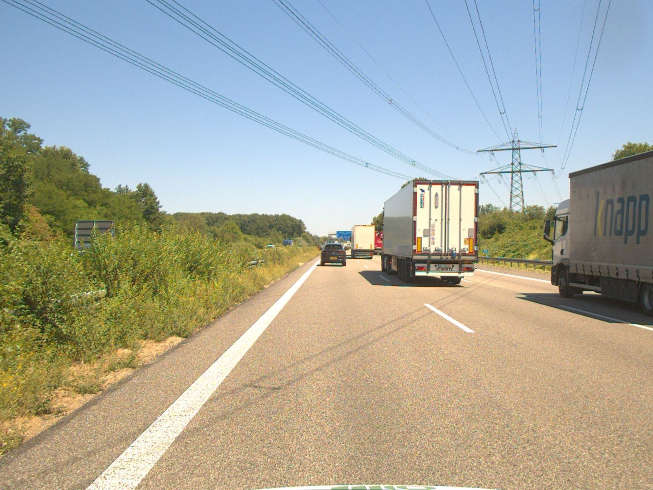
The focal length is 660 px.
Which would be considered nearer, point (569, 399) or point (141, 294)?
point (569, 399)

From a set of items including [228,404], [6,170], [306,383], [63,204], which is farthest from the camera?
[63,204]

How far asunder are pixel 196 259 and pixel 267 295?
151 inches

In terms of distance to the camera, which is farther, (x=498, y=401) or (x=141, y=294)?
(x=141, y=294)

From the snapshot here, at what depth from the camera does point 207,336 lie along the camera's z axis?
11.1 meters

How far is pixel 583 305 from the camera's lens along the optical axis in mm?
17561

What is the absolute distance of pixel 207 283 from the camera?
15913 millimetres

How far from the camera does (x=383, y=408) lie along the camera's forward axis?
622cm

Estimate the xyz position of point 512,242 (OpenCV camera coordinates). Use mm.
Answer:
(18943, -258, 66391)

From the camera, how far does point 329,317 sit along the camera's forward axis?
46.3 feet

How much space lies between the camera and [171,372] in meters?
8.05

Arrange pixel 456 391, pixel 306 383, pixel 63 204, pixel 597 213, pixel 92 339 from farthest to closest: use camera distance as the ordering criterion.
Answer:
pixel 63 204 > pixel 597 213 > pixel 92 339 > pixel 306 383 > pixel 456 391

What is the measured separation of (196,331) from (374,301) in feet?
24.7

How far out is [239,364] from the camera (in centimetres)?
851

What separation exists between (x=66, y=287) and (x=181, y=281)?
482cm

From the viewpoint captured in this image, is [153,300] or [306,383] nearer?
[306,383]

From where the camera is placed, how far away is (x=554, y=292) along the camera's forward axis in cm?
2215

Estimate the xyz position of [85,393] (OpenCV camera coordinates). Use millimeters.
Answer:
(-2460, 1441, 6833)

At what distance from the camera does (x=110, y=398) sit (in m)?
6.59

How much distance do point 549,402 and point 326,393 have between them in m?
2.24

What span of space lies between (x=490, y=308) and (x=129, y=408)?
1183 centimetres

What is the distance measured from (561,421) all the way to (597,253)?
1367cm

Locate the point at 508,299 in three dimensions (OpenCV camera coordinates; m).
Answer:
(5.42, 1.54, 19.41)
